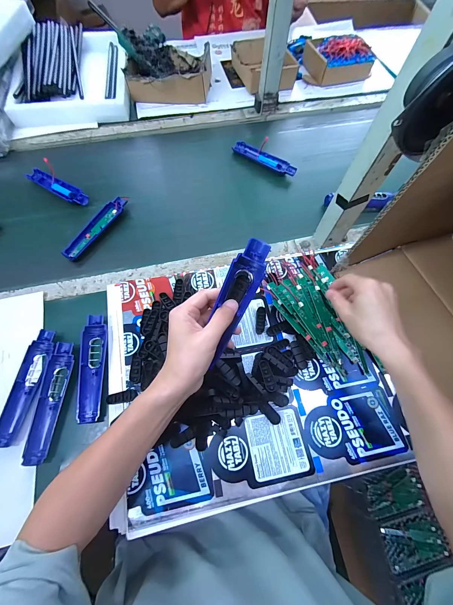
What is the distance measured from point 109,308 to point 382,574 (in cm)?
85.5

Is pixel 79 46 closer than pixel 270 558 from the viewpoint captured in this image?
No

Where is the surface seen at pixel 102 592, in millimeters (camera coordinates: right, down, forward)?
(-167, 390, 348)

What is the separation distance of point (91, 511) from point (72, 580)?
60 millimetres

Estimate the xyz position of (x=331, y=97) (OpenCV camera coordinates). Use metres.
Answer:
(0.301, -0.588, 0.742)

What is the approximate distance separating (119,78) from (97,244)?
48.6 cm

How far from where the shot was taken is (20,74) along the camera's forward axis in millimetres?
677

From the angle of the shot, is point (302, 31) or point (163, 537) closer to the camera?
point (163, 537)

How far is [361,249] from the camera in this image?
1.652 ft

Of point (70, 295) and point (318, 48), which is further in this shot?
point (318, 48)

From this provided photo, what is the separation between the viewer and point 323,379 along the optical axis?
424mm

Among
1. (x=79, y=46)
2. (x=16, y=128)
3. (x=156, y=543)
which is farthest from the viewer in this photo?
(x=79, y=46)

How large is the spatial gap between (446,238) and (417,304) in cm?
17.5

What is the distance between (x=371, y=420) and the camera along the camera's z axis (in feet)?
1.308

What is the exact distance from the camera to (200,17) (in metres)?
0.867

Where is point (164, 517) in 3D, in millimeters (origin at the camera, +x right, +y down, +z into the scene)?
(-82, 283, 341)

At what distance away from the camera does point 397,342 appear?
0.310 metres

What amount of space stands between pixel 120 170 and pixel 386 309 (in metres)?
0.650

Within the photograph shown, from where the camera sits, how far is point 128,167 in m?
0.640

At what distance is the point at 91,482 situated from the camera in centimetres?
28.0

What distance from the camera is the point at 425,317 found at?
49.9 centimetres

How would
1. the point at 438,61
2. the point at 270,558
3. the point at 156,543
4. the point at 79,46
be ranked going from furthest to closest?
the point at 79,46, the point at 156,543, the point at 270,558, the point at 438,61

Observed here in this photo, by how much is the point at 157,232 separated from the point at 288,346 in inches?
14.18
